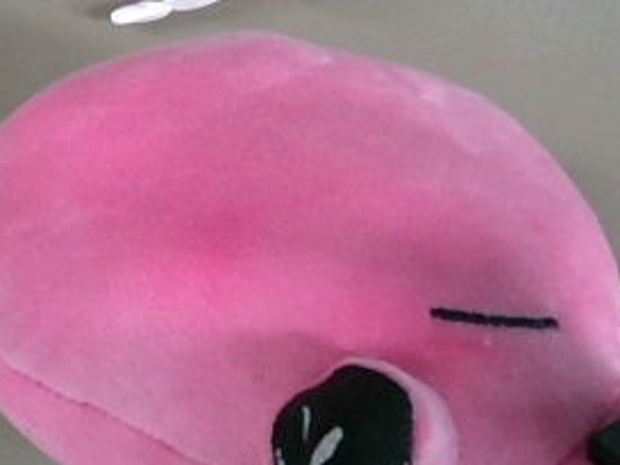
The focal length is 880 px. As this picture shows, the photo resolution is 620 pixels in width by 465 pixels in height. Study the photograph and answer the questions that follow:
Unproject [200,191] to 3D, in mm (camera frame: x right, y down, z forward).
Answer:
(-24, -9, 205)

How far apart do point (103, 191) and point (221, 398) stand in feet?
0.18

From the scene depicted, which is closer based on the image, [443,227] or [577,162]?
[443,227]

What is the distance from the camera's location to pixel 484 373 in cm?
19.1

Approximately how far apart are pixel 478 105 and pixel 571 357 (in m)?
0.08

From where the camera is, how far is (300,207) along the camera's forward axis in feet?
0.67

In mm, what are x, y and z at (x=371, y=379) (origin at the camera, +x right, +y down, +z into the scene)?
(12, 28, 166)

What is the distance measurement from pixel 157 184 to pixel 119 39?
0.36 meters

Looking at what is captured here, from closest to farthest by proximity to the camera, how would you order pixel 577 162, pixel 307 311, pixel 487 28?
pixel 307 311 → pixel 487 28 → pixel 577 162

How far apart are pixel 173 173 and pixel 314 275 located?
0.136ft

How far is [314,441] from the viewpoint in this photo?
5.92 inches

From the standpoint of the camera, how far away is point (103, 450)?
200mm

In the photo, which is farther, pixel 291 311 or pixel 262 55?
pixel 262 55

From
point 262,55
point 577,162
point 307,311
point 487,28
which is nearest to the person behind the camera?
point 307,311

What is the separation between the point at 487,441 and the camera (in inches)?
7.42

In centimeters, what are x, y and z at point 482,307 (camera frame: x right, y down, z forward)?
(3.9, 1.7, 19.5)

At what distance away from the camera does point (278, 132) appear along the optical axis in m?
0.21

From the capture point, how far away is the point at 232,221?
202mm

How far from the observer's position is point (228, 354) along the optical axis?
19.3cm

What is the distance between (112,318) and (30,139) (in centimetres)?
5.0

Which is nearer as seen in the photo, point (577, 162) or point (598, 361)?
point (598, 361)

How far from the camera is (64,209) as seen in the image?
20.7cm

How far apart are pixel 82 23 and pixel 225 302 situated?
384 mm
